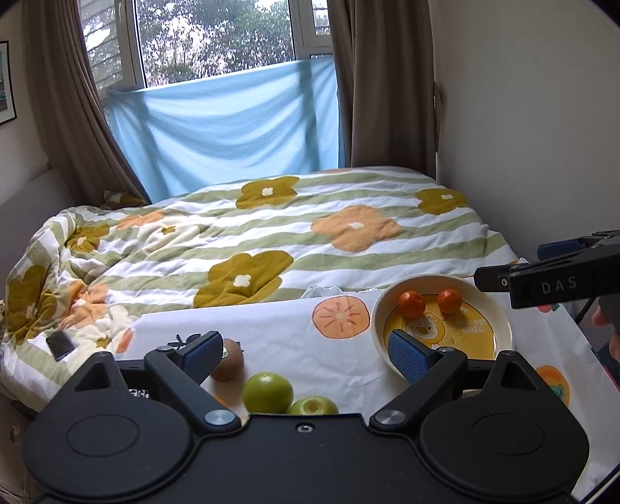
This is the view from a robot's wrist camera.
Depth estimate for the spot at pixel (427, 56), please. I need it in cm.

104.5

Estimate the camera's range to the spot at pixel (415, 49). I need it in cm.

105.4

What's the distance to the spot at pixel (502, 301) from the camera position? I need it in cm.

38.5

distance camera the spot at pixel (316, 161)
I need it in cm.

158.1

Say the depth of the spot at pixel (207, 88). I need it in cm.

125.1

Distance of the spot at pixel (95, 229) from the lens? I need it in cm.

106.0

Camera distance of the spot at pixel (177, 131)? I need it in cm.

136.0

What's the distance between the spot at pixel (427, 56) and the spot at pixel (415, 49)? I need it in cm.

7.3

